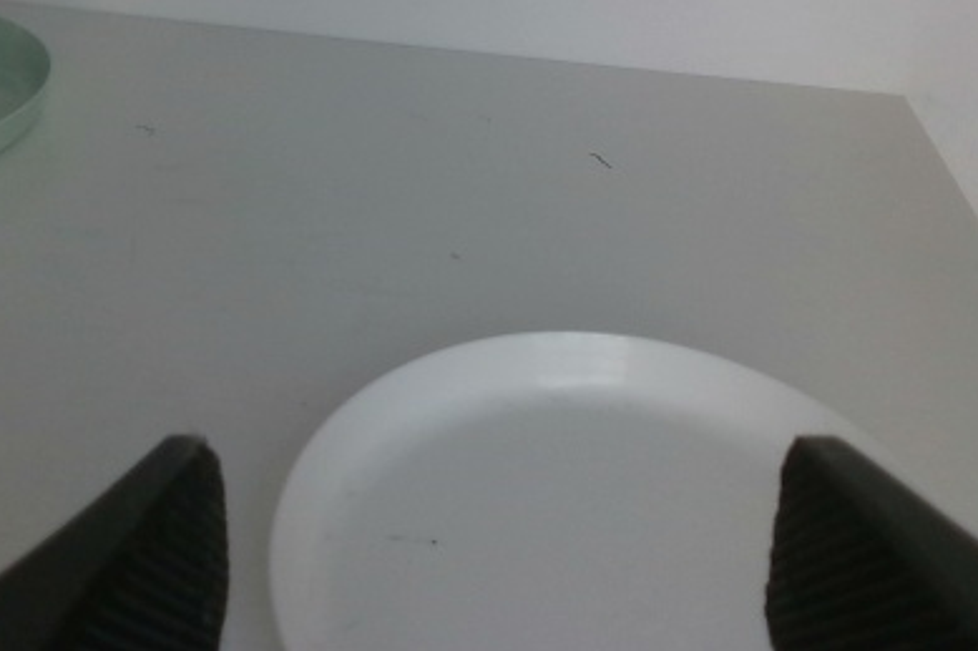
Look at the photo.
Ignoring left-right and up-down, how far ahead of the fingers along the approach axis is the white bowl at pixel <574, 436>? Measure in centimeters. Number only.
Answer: 22.4
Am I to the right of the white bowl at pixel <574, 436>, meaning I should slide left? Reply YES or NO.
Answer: NO.
